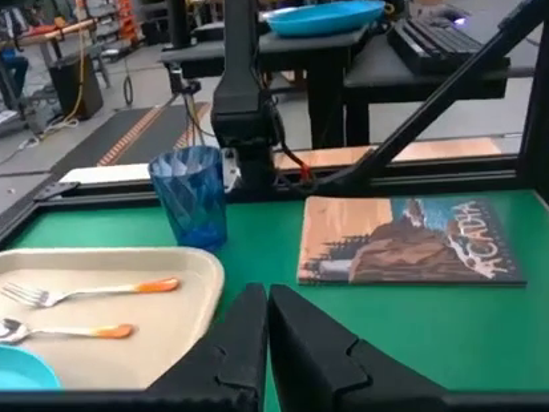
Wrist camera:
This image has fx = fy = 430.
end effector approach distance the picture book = 34.7 cm
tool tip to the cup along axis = 38.5 cm
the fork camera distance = 50.2 cm
